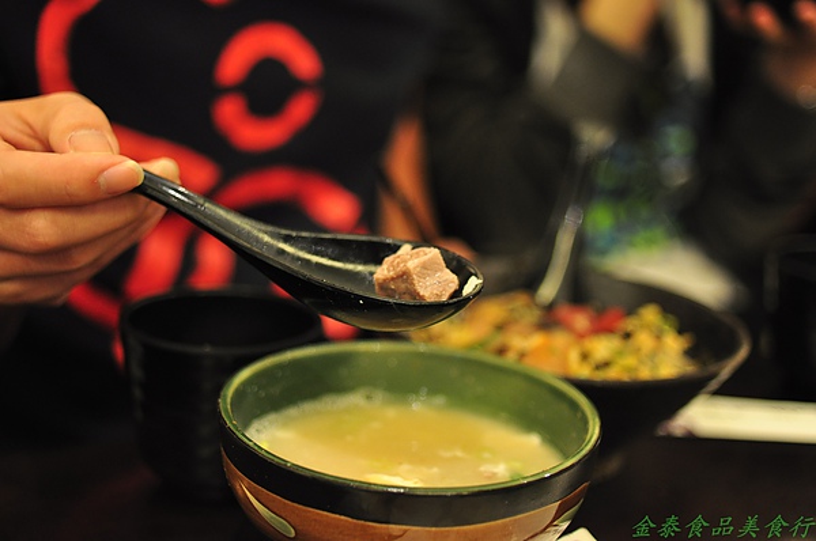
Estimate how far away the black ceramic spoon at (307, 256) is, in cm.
40.2
